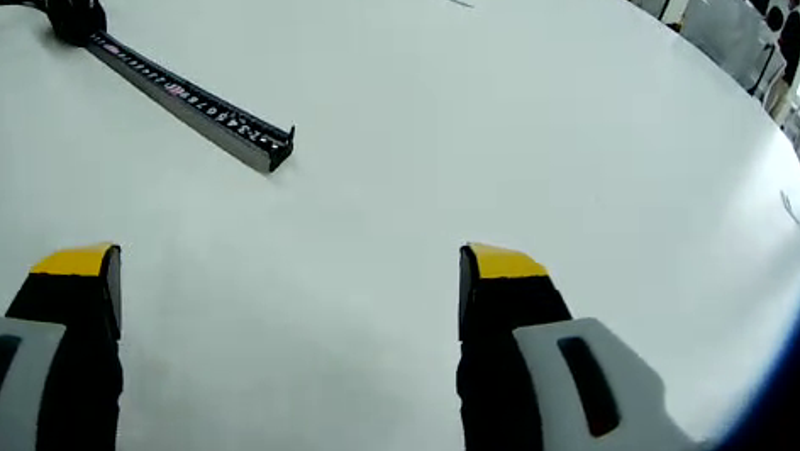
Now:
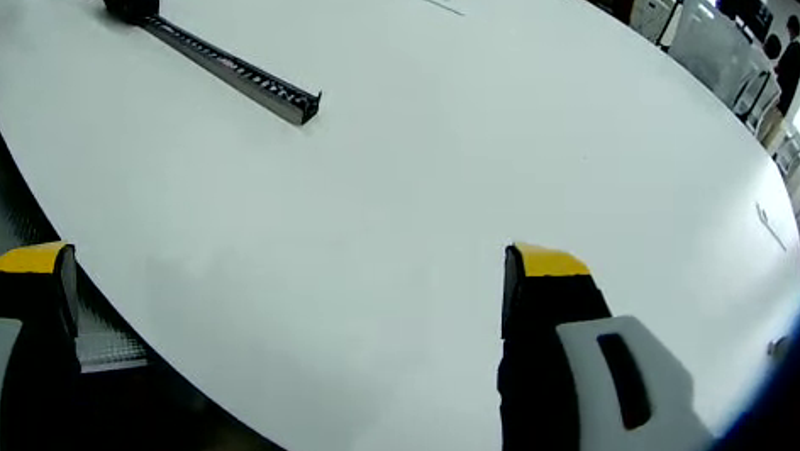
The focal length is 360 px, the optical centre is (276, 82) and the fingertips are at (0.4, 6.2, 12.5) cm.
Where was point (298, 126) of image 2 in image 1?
[266, 174]
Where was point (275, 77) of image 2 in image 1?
[235, 107]
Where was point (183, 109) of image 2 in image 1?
[123, 155]
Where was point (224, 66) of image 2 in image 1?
[174, 95]
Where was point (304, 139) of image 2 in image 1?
[272, 190]
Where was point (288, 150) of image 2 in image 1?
[253, 204]
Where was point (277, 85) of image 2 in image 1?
[237, 118]
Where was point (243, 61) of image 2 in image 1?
[196, 87]
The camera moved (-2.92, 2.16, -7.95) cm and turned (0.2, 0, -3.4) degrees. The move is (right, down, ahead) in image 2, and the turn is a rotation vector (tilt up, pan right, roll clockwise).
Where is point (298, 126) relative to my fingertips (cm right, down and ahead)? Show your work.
Match in image 1: (266, 174)
Lens distortion: small
With the camera's turn undone = (266, 174) rotated by (-0.2, 0, 3.4) degrees = (261, 175)
Shift in y = 175 - 126 = 49 px
Pixels from centre = 175 - 82 = 93 px
Depth = (focal length · move down - pixels from centre · move ahead) / shift = (360 · 2.16 - 93 · (-7.95)) / 49 = (777.6 - (-739.35)) / 49 = 1516.95 / 49 = 31.0 cm
Right of the camera = (x - centre x) · depth / focal length = (298 - 276) · 31.0 / 360 = 1.9 cm
Down from the camera = (y - centre y) · depth / focal length = (126 - 82) · 31.0 / 360 = 3.8 cm
From the fingertips = (right, down, depth) - fingertips = (1.9, 3.8, 31.0) - (0.4, 6.2, 12.5) = (1.5, -2.4, 18.5) cm
Between the fingers? no
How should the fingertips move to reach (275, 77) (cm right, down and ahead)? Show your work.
Match in image 1: (235, 107)
Lens distortion: small
With the camera's turn undone = (235, 107) rotated by (-0.2, 0, 3.4) degrees = (234, 106)
Shift in x = 234 - 275 = -41 px
Pixels from centre = 234 - 276 = -42 px
Depth = (focal length · move right - pixels from centre · move ahead) / shift = (360 · (-2.92) - (-42) · (-7.95)) / (-41) = (-1051.2 - 333.9) / (-41) = -1385.1 / (-41) = 33.8 cm
Right of the camera = (x - centre x) · depth / focal length = (275 - 276) · 33.8 / 360 = -0.1 cm
Down from the camera = (y - centre y) · depth / focal length = (77 - 82) · 33.8 / 360 = -0.5 cm
From the fingertips = (right, down, depth) - fingertips = (-0.1, -0.5, 33.8) - (0.4, 6.2, 12.5) = (-0.5, -6.7, 21.3) cm
Between the fingers? no
